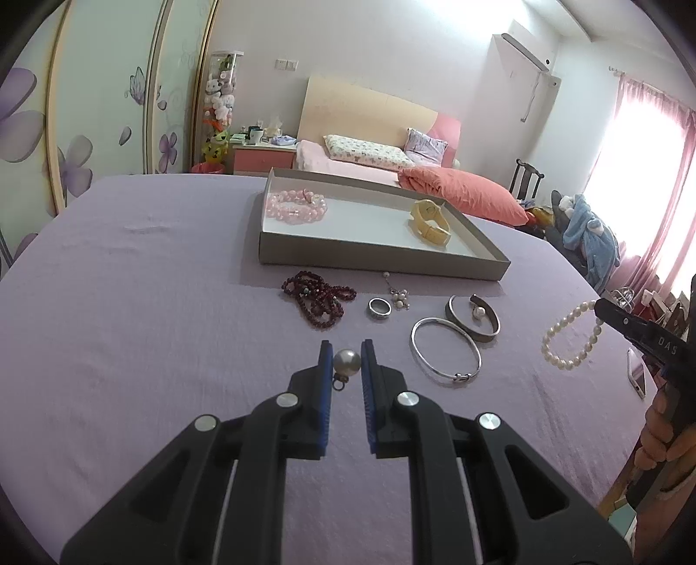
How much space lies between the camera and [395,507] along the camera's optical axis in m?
0.112

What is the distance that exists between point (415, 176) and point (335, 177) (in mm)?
1221

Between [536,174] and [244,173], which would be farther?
[536,174]

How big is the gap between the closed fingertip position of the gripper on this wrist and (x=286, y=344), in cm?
7.3

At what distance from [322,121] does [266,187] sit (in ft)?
6.325

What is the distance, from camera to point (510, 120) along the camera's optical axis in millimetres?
2124

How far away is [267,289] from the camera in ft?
0.739

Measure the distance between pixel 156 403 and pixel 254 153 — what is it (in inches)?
75.31

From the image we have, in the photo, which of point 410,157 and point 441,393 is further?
point 410,157

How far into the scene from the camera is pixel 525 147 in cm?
237.8

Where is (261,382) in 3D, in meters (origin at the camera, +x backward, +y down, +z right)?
(-0.159, 0.064, -0.055)

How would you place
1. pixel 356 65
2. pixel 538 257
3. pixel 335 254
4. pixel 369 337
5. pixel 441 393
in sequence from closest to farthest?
pixel 441 393 → pixel 369 337 → pixel 335 254 → pixel 538 257 → pixel 356 65

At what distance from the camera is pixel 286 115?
1813 millimetres

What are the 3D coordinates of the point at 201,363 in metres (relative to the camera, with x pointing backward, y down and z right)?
(-0.155, 0.054, -0.098)

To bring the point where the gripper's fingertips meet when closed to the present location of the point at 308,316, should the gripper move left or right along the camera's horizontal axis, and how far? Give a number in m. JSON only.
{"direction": "left", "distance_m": 0.031}

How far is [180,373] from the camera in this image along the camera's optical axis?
0.474 feet

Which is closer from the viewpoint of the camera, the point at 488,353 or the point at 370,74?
the point at 488,353

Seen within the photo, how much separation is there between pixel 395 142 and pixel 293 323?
231.1 cm

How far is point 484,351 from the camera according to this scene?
9.05 inches

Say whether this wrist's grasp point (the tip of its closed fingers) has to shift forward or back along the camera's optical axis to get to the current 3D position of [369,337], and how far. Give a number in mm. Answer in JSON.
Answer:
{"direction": "forward", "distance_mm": 82}

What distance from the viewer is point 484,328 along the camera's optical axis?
0.845 ft

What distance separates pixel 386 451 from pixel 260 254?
215mm

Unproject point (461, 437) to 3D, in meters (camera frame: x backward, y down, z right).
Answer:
(-0.060, 0.043, 0.032)

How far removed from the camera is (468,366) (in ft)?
0.693

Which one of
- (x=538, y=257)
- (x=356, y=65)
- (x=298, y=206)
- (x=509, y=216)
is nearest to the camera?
(x=298, y=206)

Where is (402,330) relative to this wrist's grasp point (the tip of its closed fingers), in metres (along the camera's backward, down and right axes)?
(-0.096, 0.006, 0.048)

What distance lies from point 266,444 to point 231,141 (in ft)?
6.742
